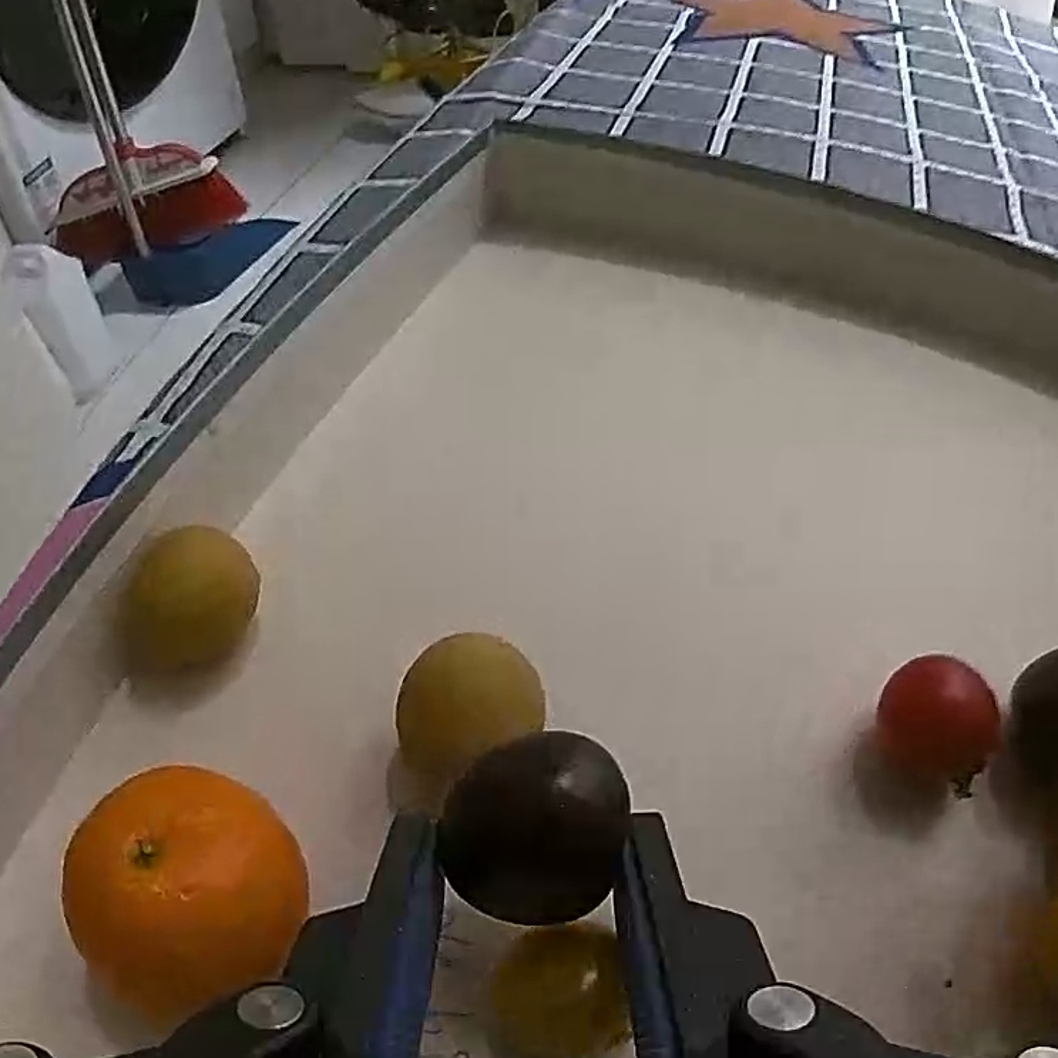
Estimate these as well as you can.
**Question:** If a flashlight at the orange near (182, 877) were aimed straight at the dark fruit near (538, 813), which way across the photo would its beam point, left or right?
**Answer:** right

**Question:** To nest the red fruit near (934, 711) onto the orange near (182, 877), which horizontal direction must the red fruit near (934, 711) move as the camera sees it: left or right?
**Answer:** left

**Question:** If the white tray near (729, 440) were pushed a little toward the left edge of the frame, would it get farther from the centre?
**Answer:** no

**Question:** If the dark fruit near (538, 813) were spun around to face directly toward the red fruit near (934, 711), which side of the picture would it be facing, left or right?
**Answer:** right

